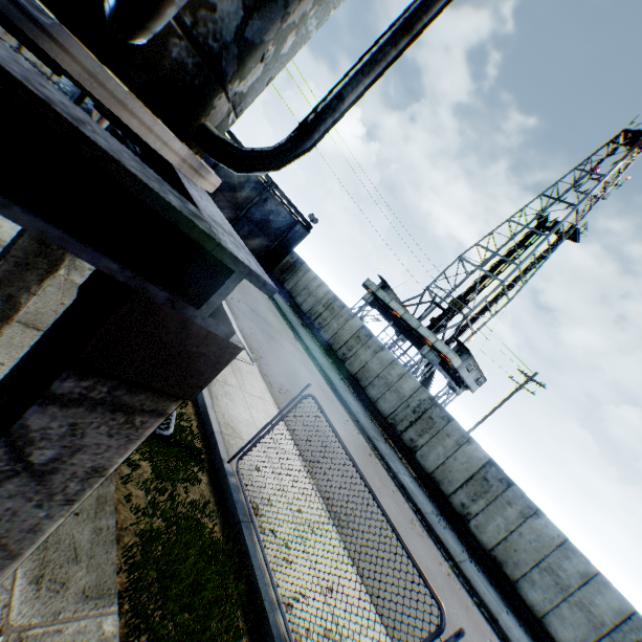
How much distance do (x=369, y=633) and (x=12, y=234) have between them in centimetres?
997

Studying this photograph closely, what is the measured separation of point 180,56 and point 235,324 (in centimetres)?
1236

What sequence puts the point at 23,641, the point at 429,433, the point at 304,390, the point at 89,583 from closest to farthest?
the point at 23,641, the point at 89,583, the point at 304,390, the point at 429,433

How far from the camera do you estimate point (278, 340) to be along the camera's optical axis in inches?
675

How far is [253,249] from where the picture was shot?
28.5 m

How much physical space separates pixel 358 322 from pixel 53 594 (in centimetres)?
2123

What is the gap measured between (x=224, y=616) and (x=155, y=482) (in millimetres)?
1997

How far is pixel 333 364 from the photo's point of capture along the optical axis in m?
22.7

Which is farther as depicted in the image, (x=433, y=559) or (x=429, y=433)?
(x=429, y=433)

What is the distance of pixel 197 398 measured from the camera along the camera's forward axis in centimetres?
758

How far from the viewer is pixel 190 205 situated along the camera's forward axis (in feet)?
2.70

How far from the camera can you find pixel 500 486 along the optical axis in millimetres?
14889

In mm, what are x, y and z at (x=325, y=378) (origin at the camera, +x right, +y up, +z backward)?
(255, -3266, -18881)

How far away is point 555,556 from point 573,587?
3.13 ft

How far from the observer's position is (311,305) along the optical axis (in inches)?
1061

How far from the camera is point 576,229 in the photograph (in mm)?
33503

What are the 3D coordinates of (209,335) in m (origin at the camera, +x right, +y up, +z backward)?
(-0.29, -0.04, -0.88)

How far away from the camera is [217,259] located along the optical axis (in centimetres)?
85

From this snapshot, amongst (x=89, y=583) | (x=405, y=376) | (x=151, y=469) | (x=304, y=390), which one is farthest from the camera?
(x=405, y=376)

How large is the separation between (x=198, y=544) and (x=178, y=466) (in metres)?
1.25

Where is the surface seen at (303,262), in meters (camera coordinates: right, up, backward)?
(-1.57, 5.23, -30.10)

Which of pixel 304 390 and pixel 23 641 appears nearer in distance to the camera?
pixel 23 641
